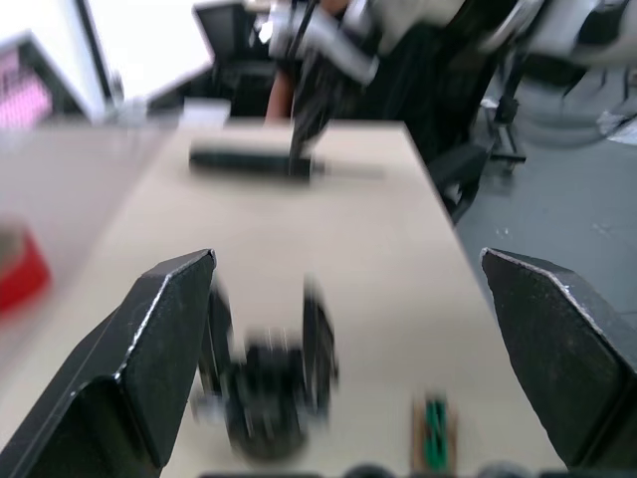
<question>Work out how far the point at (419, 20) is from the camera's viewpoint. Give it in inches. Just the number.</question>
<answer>13.7</answer>
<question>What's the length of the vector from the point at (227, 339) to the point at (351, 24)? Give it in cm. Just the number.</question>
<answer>29.8</answer>
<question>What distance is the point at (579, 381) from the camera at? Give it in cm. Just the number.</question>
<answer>6.5</answer>
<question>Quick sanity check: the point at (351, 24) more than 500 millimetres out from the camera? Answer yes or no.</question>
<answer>No</answer>
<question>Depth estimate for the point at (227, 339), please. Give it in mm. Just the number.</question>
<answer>217</answer>
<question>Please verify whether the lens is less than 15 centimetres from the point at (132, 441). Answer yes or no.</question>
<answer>Yes</answer>
